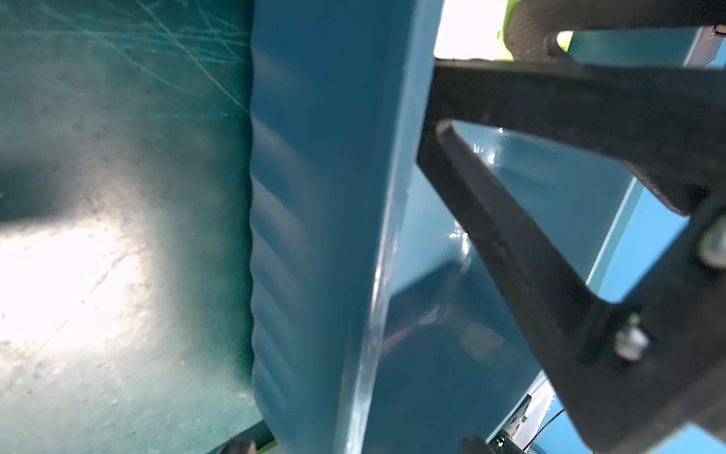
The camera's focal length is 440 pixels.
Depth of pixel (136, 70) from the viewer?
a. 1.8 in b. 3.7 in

b.

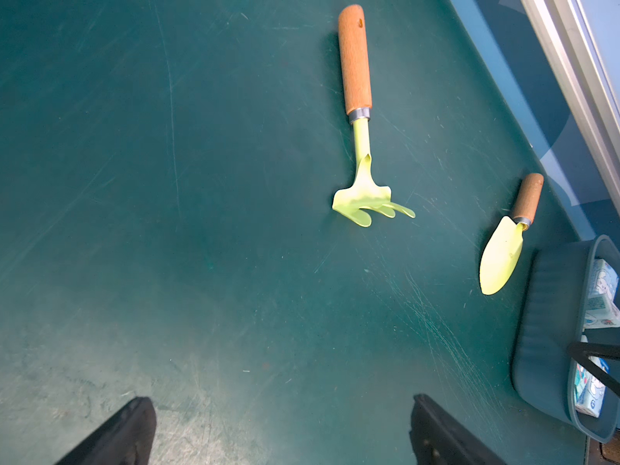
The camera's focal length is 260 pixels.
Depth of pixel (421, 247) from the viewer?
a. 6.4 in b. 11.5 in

b.

